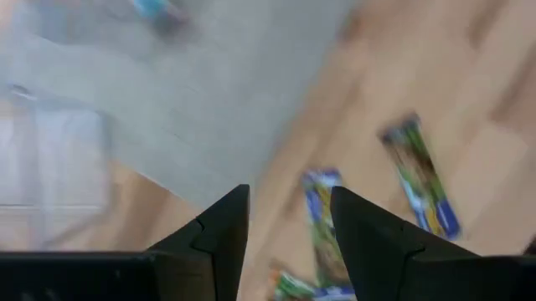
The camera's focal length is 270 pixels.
(1) Must the end effector translate rightward to align with the purple bar near 322,234?
Solution: yes
(2) Measured only along the gripper's pointing direction, how far away from the fingertips is the purple bar near 322,234? [cm]
Solution: about 14.1 centimeters
